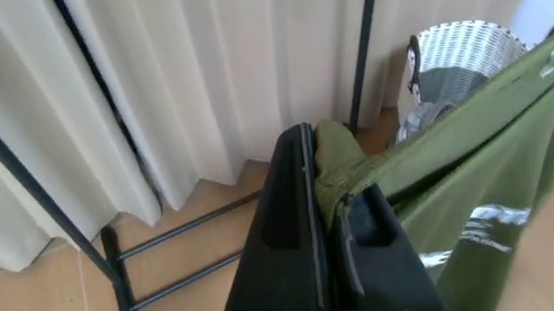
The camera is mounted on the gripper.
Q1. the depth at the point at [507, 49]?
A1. About 102.1 cm.

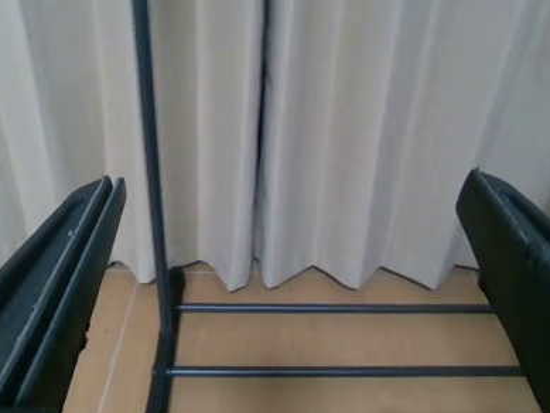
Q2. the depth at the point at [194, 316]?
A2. About 102.5 cm.

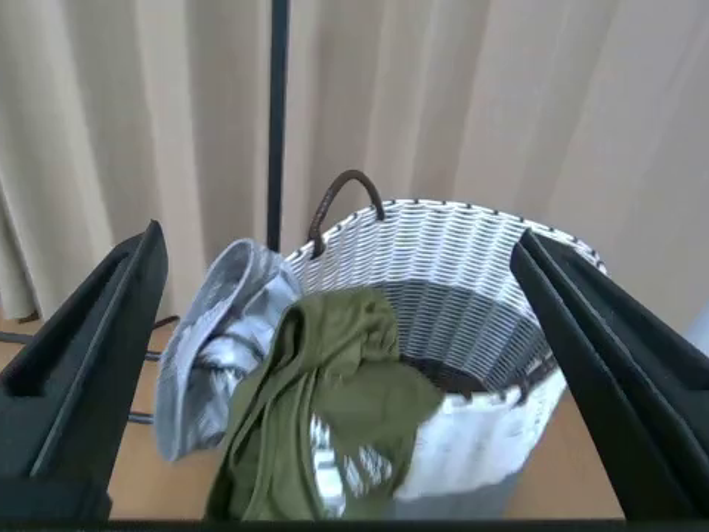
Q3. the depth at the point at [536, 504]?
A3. About 85.1 cm.

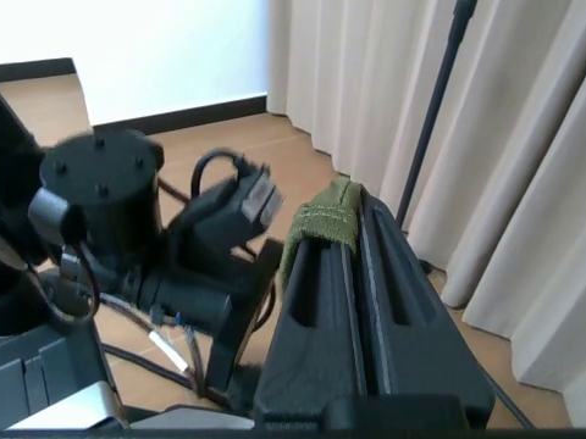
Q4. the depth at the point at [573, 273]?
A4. About 82.1 cm.

